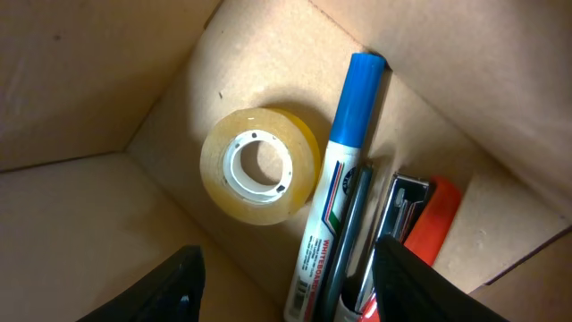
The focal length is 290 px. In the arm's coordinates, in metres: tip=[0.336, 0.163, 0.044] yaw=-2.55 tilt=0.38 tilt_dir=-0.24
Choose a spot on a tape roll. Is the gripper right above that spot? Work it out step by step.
Tape roll: pixel (261, 204)
Where the gripper would land: (307, 221)
Offset right in the picture ≈ -0.023 m
Offset up in the picture ≈ 0.007 m
Picture right, in the arm's axes = (cos(yaw), sin(yaw)) = (cos(-2.55), sin(-2.55)) = (-0.830, -0.558)
Picture up, in the arm's axes = (-sin(yaw), cos(yaw)) = (0.558, -0.830)
Move = offset right × picture right + offset up × picture up = -0.023 × (-0.830, -0.558) + 0.007 × (0.558, -0.830) = (0.023, 0.007) m
Goal = tip + move = (0.336, 0.163) + (0.023, 0.007) = (0.359, 0.170) m
Length of the move = √(0.023² + 0.007²) = 0.024 m
Lined up (within 0.02 m)? 0.024 ≥ 0.02, so no
